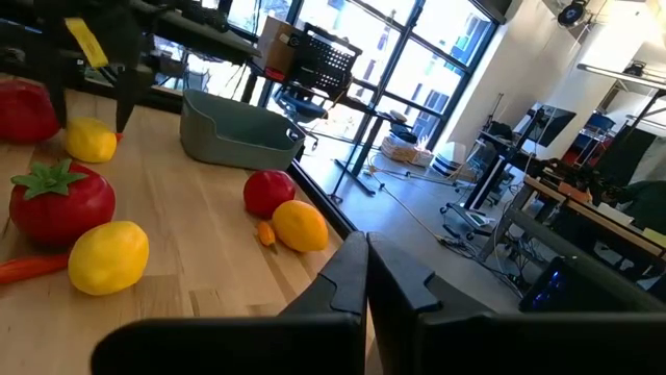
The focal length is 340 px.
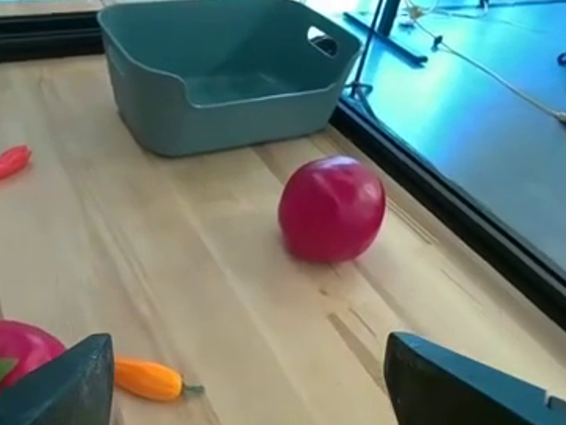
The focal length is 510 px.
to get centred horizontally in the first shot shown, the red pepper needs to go right.
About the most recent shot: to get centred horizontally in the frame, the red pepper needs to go right.
